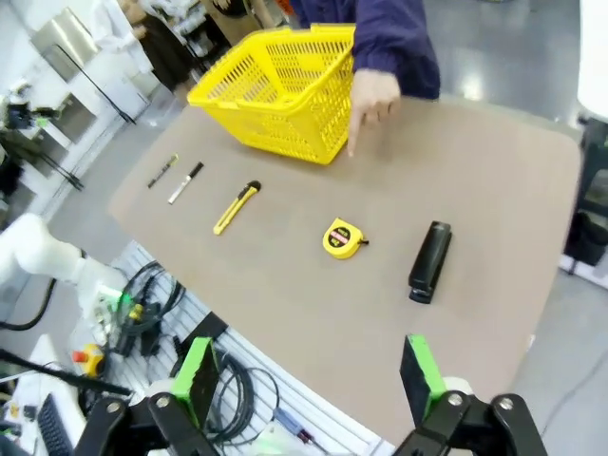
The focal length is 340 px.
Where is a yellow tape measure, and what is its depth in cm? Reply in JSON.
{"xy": [341, 238], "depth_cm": 55.4}
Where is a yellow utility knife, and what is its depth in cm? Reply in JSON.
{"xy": [236, 205], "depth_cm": 72.0}
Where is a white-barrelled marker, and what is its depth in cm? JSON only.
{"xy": [185, 183], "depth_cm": 86.3}
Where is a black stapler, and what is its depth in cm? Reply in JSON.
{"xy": [429, 261], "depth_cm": 44.7}
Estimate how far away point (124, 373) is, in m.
0.82
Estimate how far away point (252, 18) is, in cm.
189.6
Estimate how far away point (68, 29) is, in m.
2.84
